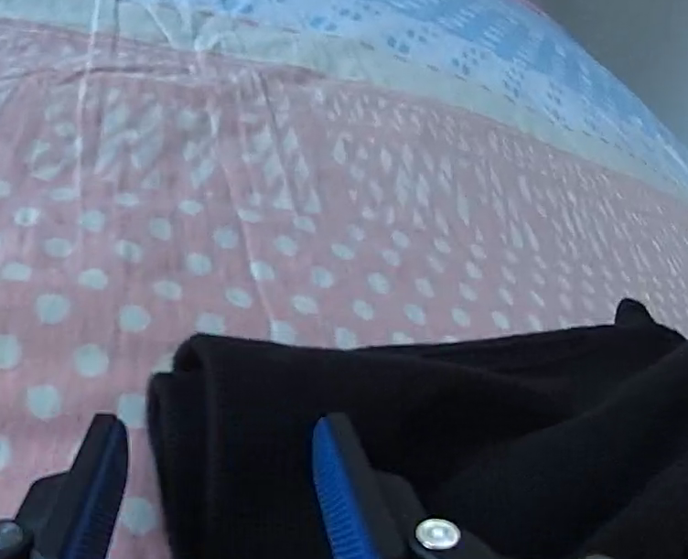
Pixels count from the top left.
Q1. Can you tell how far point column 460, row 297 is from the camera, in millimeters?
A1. From the viewpoint of this photo, point column 460, row 297 is 241 mm away.

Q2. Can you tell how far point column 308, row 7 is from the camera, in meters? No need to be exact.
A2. The z-distance from the camera to point column 308, row 7 is 0.45 m.

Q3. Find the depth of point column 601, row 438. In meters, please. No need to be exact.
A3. Along the camera's viewing axis, point column 601, row 438 is 0.16 m out.

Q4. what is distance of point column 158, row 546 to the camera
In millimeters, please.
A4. The camera sees point column 158, row 546 at a depth of 116 mm.

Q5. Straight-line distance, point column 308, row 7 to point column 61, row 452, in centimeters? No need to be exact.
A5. From point column 308, row 7 to point column 61, row 452 it is 43 cm.

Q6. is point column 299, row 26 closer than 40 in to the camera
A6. yep

